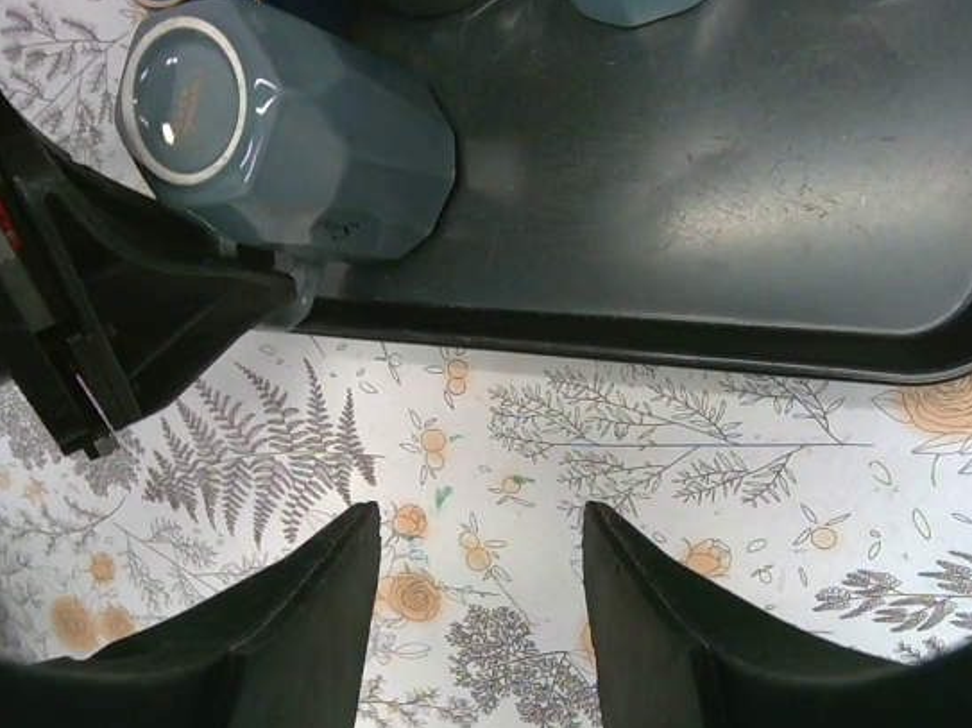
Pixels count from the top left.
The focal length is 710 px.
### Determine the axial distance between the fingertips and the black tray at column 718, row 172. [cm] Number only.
16.5

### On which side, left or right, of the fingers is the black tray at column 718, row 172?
right

